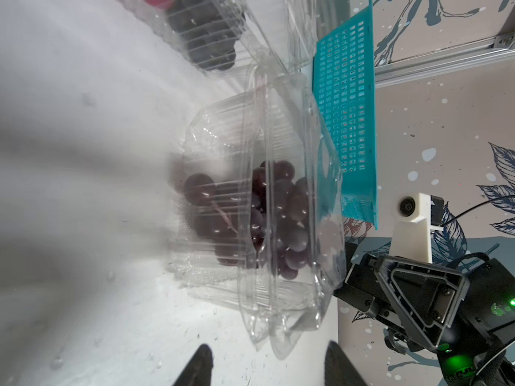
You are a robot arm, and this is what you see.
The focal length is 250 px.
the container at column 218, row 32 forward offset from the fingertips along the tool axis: 0.105 metres
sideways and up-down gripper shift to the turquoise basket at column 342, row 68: 0.129 metres right, 0.105 metres up
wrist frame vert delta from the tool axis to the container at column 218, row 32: 0.111 metres up
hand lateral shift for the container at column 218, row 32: 0.027 metres left
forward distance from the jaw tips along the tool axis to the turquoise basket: 0.416 metres
